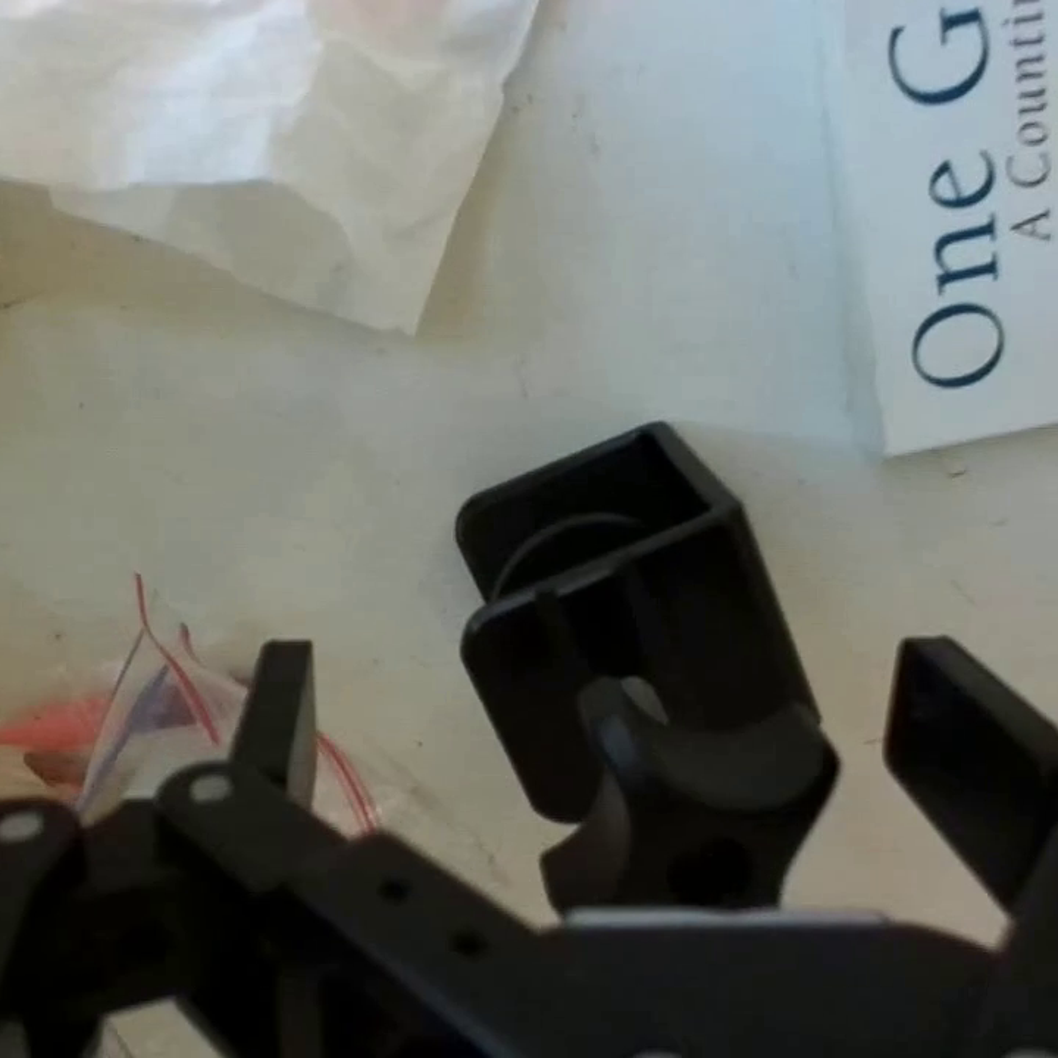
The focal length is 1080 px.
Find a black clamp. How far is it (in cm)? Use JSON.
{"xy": [631, 656], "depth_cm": 18.4}
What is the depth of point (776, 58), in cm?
21.8
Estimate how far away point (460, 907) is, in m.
0.089
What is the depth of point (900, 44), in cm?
20.5
